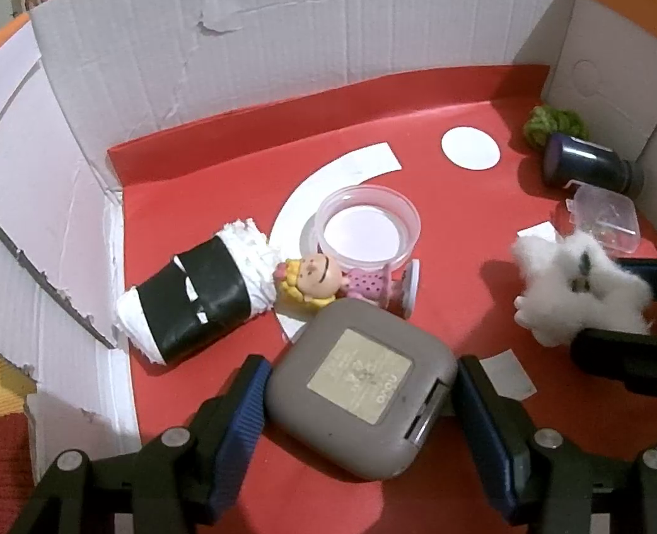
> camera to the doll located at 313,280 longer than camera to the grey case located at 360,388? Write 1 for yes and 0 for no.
1
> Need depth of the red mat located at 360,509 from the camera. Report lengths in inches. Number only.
4.0
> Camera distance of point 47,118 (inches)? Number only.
4.3
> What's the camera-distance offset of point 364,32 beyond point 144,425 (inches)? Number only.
1.7
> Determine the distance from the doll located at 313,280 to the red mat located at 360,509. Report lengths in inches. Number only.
3.0
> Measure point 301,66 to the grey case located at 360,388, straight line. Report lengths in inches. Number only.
5.6
